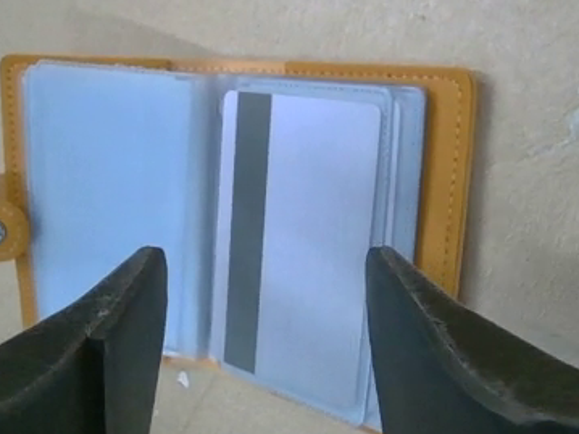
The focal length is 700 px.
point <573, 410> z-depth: 7 cm
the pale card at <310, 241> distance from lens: 20 cm
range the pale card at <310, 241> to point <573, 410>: 13 cm
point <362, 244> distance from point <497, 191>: 4 cm
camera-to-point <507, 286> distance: 18 cm
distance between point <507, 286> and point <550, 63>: 6 cm
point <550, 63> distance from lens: 17 cm
